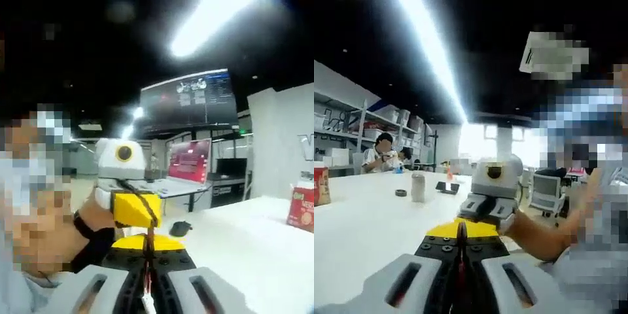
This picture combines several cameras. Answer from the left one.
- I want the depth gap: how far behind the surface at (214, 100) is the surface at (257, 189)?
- 148.1 cm
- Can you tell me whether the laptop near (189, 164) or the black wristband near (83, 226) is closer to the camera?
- the black wristband
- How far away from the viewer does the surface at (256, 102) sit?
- 214.9 cm
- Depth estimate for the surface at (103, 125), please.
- 425.9 cm
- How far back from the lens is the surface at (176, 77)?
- 75.2 cm
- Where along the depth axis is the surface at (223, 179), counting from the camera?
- 216.6 cm
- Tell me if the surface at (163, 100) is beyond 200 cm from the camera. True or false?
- false
